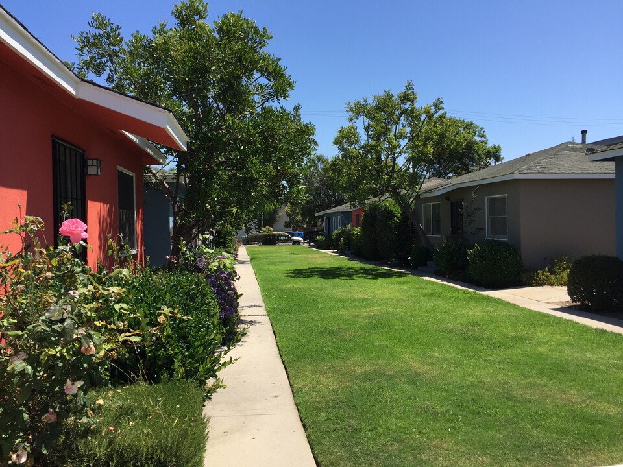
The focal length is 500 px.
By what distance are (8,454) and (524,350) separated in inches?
231

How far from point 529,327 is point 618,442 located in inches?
161

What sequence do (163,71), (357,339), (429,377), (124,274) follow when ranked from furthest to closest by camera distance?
(163,71)
(357,339)
(429,377)
(124,274)

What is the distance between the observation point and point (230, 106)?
336 inches

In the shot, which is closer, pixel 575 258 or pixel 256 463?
pixel 256 463

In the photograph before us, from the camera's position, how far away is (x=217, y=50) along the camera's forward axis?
313 inches

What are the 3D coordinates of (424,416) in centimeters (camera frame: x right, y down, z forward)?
(99, 161, 438)

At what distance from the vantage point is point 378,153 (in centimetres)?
1786

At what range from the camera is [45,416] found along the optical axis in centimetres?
255

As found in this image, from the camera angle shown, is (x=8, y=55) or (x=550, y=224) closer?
(x=8, y=55)

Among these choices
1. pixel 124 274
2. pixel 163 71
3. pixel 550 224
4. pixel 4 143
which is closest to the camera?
pixel 124 274

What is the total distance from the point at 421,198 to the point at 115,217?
1433cm

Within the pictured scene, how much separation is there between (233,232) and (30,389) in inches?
382

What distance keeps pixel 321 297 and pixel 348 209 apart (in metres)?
22.7

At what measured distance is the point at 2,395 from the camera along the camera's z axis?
2539mm

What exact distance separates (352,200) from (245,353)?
1214cm

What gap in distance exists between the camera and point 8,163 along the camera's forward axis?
161 inches

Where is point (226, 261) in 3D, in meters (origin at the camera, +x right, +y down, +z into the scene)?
(-1.28, 0.42, 7.46)

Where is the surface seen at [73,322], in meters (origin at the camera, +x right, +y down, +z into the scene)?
(-1.16, 0.43, 2.43)

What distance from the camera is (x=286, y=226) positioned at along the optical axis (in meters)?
55.6

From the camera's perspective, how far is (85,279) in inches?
117

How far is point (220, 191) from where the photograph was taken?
7520 mm

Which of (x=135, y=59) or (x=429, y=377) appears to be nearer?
(x=429, y=377)
